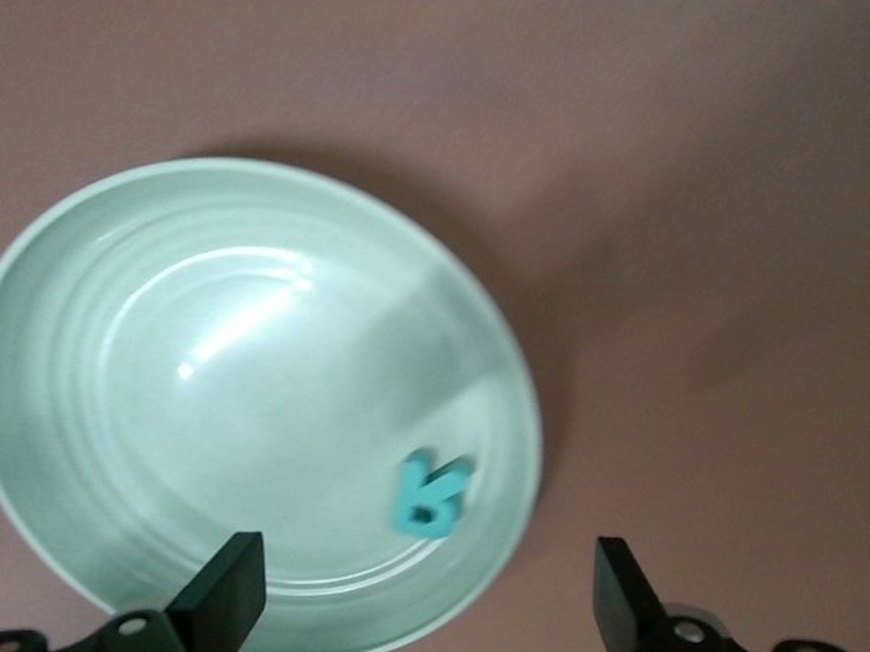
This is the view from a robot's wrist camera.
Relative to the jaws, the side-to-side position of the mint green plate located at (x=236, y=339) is 7.5 cm to the left.
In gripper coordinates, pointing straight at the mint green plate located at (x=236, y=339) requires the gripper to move up.
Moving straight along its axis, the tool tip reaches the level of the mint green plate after 4.7 cm.
